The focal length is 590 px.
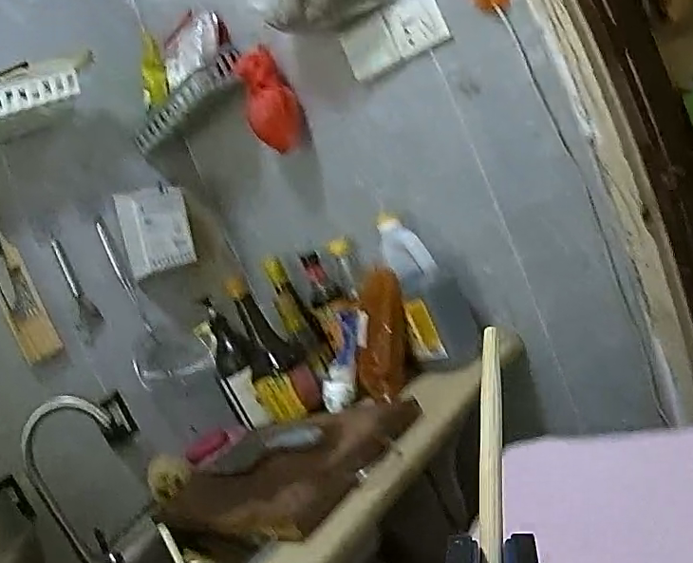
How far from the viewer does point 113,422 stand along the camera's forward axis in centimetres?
89.6

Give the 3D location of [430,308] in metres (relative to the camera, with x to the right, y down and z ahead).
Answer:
(0.120, 0.038, 0.832)

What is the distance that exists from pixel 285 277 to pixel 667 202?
0.664 metres

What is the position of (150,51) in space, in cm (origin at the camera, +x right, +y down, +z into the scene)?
(-39.8, -45.8, 104.3)

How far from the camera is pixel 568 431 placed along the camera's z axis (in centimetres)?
86.6

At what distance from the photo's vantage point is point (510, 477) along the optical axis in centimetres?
48.3

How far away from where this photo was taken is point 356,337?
0.899 metres

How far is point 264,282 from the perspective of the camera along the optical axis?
1.156 meters

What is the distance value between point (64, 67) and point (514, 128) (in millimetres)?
752

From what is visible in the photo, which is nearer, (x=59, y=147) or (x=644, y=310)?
(x=644, y=310)

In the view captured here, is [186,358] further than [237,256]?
No

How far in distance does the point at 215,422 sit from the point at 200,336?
0.160 metres

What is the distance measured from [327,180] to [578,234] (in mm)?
429

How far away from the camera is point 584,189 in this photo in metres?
0.738

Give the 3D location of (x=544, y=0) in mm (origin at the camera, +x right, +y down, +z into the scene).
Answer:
(236, -389, 689)

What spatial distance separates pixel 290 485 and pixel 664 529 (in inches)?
17.01

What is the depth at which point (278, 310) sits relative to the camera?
1.019 meters

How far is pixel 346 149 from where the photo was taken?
945 millimetres

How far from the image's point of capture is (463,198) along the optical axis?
850 millimetres

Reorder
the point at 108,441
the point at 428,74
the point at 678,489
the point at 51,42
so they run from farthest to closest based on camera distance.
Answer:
the point at 51,42
the point at 108,441
the point at 428,74
the point at 678,489

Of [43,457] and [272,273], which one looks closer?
[43,457]

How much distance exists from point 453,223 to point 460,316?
5.60 inches

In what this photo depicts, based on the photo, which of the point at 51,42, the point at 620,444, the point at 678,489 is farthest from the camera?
the point at 51,42
